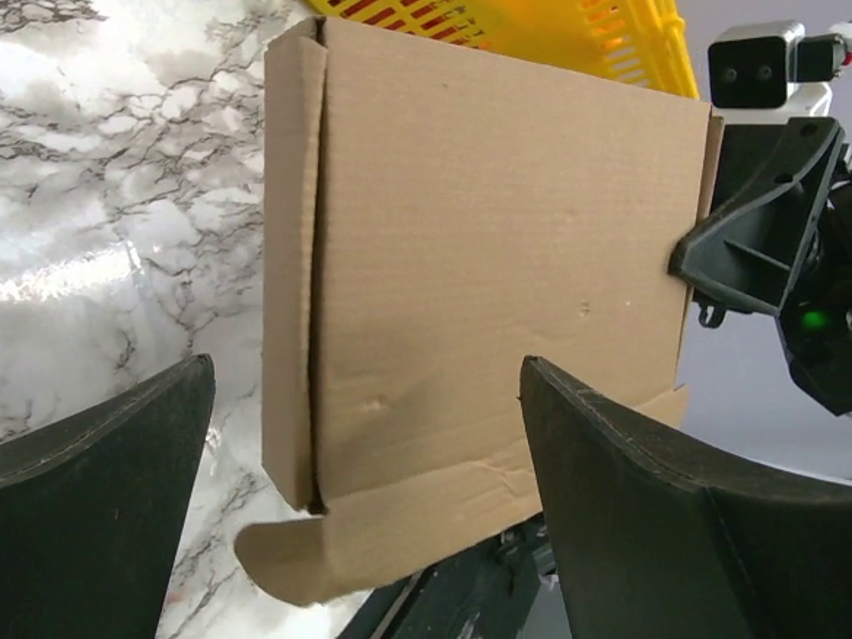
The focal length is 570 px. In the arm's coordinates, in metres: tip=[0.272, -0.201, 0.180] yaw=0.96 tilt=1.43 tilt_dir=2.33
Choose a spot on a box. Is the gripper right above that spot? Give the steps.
Box: at (477, 212)
Where the gripper would land: (338, 374)
Gap right in the picture ~ 0.022 m
Gap up in the picture ~ 0.050 m
Picture right, in the arm's axes = (cos(yaw), sin(yaw)) = (cos(0.96), sin(0.96)) = (0.574, 0.819)
Picture up, in the arm's axes = (-sin(yaw), cos(yaw)) = (-0.819, 0.574)
Move = gap right * picture right + gap up * picture up = 0.022 * (0.574, 0.819) + 0.050 * (-0.819, 0.574) = (-0.028, 0.047) m
New position = tip + move = (0.272, -0.201) + (-0.028, 0.047) = (0.244, -0.154) m
Length of the move = sqrt((-0.028)**2 + 0.047**2) = 0.055 m
Lined up (within 0.02 m)? 0.055 >= 0.02, so no
